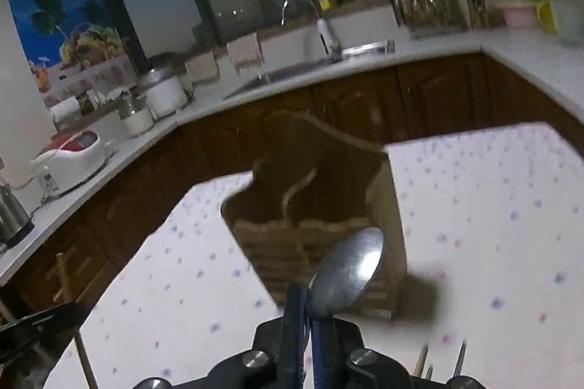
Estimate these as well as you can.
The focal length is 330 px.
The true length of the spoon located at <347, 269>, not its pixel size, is 3.6 cm.
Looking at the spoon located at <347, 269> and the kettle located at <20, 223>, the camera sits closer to the spoon.
